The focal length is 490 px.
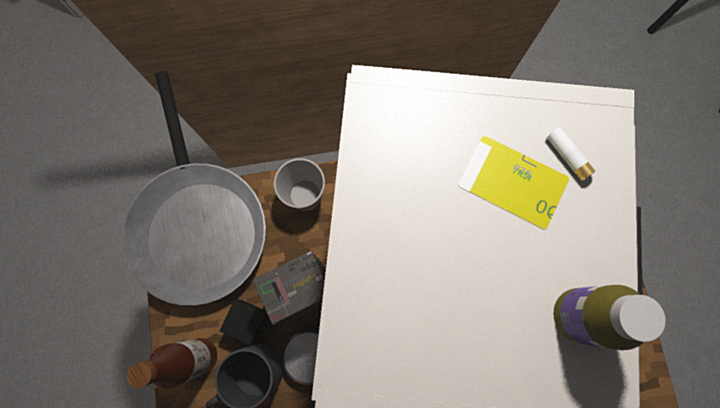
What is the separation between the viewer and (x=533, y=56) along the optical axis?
178.2 centimetres

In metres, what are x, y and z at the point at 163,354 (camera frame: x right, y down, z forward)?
(-0.265, 0.203, 0.665)

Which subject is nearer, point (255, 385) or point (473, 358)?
point (473, 358)

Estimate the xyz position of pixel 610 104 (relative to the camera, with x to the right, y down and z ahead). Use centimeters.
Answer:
(23.1, -9.2, 45.6)

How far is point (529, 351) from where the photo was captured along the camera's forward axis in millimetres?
412

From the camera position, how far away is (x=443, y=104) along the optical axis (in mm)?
457

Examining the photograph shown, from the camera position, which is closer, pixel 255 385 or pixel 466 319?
pixel 466 319

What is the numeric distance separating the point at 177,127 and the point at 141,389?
3.504ft

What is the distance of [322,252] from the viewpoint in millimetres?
863

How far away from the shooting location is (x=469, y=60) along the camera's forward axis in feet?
3.939

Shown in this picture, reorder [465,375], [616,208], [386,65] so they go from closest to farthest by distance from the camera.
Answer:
[465,375] → [616,208] → [386,65]

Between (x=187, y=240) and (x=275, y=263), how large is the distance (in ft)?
0.526

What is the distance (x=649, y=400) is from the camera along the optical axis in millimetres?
812

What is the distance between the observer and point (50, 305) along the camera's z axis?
5.270ft

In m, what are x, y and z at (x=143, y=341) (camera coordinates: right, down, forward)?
(-0.694, 0.440, 1.583)

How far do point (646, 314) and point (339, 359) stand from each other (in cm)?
23.0

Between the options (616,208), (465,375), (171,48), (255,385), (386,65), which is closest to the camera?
(465,375)

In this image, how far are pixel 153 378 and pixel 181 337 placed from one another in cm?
22.9

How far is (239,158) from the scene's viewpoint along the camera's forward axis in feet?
5.310

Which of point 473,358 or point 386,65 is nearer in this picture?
point 473,358

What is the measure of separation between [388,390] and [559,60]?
167.9 centimetres

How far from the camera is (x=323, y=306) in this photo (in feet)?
1.376

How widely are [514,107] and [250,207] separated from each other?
540 mm
